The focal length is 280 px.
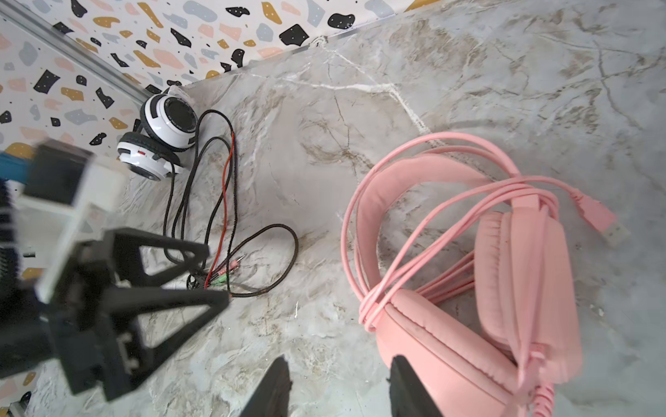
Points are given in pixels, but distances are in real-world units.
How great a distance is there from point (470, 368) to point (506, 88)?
26.6 cm

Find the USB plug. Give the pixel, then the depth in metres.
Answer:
(604, 221), 0.202 metres

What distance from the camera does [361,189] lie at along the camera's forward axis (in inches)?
12.16

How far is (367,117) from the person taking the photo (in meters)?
0.370

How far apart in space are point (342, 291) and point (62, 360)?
8.70 inches

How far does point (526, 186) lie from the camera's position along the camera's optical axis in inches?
7.47

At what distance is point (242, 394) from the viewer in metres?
0.326

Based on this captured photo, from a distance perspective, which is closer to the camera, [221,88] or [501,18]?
[501,18]

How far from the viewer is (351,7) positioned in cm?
44.5

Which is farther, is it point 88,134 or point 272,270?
point 88,134

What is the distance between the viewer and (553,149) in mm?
247

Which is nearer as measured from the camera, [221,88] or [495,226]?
[495,226]

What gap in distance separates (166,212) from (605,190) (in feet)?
2.038

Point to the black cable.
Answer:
(190, 191)

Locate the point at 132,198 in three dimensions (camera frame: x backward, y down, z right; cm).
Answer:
(-63.6, -2.2, -45.5)

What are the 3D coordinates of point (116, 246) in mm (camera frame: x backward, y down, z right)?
(-254, 33, -196)

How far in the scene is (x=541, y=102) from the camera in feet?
0.872

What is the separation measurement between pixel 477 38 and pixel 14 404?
41.83 inches

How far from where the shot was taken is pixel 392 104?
0.357 metres
